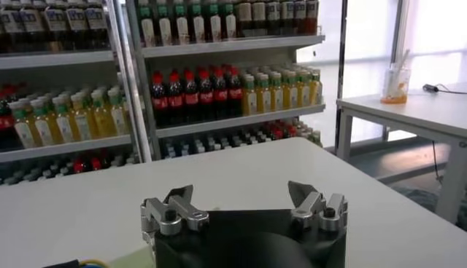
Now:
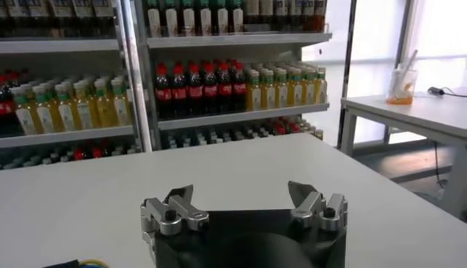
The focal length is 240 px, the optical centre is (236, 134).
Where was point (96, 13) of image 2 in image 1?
[90, 26]
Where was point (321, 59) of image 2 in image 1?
[316, 60]
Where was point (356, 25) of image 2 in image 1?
[347, 27]
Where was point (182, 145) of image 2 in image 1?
[181, 152]
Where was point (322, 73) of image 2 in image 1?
[317, 75]
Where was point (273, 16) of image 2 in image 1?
[265, 21]
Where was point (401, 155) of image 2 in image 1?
[400, 152]
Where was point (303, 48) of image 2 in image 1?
[297, 50]
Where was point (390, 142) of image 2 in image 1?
[388, 139]
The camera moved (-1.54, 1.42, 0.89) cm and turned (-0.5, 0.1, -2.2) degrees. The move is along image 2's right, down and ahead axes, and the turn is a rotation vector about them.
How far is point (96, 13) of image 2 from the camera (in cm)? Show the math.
In image 1: (90, 26)
Lens distortion: small
Without the rotation = (90, 26) rotated by (0.5, -0.1, 2.2) degrees = (93, 18)
Shift in y = 18 - 13 = 5 px, too small to triangulate
Estimated depth ≈ 96.9 cm
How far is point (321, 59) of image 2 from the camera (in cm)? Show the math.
In image 1: (316, 60)
Lens distortion: small
Without the rotation = (316, 60) rotated by (0.5, -0.1, 2.2) degrees = (319, 61)
Shift in x = 319 - 321 = -2 px, too small to triangulate
Estimated depth ≈ 180.2 cm
